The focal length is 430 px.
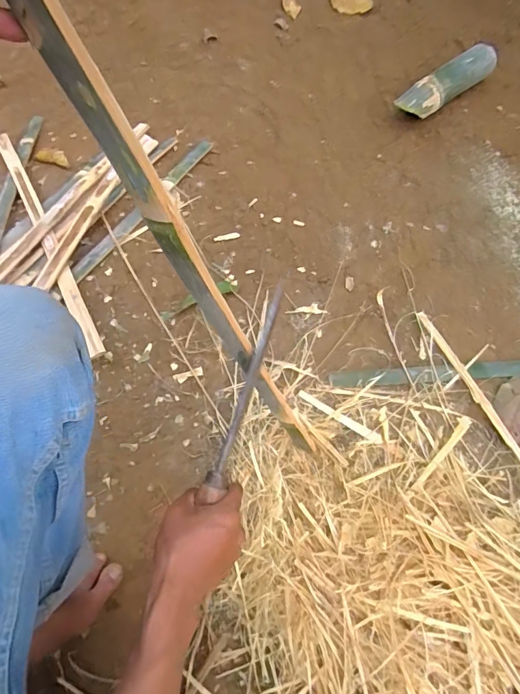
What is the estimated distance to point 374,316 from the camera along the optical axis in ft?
2.58

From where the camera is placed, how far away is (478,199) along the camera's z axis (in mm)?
900

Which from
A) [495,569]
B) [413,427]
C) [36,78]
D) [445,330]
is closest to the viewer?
[495,569]

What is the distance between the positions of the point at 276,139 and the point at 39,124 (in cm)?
60.1

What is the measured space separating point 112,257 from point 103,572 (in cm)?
57.1

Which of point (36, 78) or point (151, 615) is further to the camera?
point (36, 78)

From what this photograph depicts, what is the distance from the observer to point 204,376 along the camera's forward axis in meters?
0.75

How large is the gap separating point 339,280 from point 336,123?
46.7 centimetres

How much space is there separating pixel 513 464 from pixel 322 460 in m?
0.29

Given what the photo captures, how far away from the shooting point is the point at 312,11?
123.7 cm

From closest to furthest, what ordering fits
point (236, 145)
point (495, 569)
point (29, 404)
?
point (29, 404), point (495, 569), point (236, 145)

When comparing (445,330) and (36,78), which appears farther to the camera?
(36,78)

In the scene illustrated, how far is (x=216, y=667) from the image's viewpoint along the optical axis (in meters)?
0.56

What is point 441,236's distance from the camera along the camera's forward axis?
85.8 cm

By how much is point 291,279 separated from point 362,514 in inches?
17.13

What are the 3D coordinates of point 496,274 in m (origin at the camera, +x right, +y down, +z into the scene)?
(0.454, -0.139, 0.817)

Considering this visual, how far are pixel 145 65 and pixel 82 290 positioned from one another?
74.7 cm

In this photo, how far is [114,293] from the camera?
83.5 centimetres

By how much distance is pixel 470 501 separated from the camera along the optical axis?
612 mm

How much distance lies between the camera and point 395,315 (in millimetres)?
783

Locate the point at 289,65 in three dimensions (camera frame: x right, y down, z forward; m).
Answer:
(0.079, -0.768, 1.161)

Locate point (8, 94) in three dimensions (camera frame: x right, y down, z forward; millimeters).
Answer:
(-672, -674, 1138)
